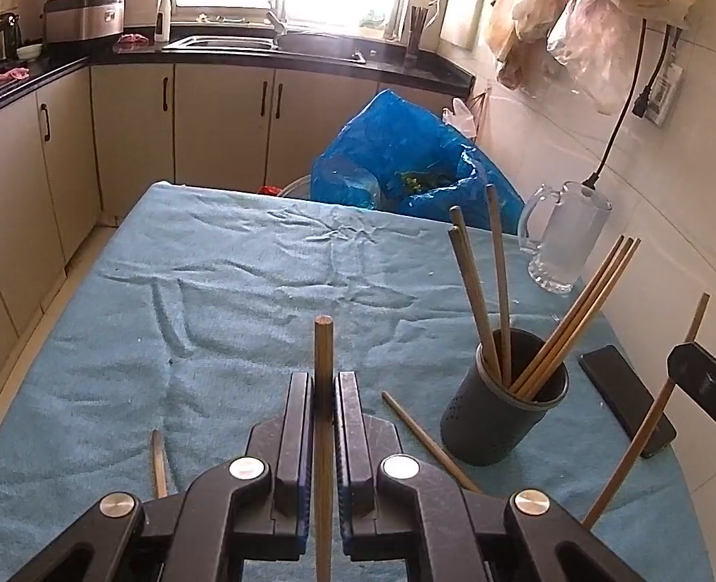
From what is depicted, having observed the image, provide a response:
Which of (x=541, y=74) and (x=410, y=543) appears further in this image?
(x=541, y=74)

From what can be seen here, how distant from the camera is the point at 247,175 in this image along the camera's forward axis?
1.553 metres

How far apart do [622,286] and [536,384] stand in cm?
48.4

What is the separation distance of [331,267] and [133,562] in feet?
1.550

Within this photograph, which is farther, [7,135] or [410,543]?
[7,135]

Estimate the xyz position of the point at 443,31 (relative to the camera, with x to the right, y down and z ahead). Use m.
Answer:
(0.393, -1.110, 1.547)

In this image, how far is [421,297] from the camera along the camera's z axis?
20.16 inches

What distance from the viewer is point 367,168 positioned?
2.803 ft

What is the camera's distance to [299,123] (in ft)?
4.729

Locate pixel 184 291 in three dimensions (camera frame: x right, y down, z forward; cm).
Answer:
(-19.0, 0.1, 43.5)

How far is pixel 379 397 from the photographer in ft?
1.265

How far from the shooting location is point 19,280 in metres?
1.008

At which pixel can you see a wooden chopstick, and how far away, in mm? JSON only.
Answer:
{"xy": [323, 476], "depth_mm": 123}

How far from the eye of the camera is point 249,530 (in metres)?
0.068

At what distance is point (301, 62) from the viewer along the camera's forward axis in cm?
130.2

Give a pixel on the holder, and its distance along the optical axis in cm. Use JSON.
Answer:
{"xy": [503, 414], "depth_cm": 29.8}

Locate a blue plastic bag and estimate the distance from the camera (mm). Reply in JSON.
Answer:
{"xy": [410, 174], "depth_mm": 921}

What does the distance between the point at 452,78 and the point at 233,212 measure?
126.1 centimetres

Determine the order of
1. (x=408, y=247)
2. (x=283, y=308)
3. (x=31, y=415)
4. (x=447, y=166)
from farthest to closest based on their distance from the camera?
(x=447, y=166)
(x=408, y=247)
(x=283, y=308)
(x=31, y=415)

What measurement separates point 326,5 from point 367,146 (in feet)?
4.458
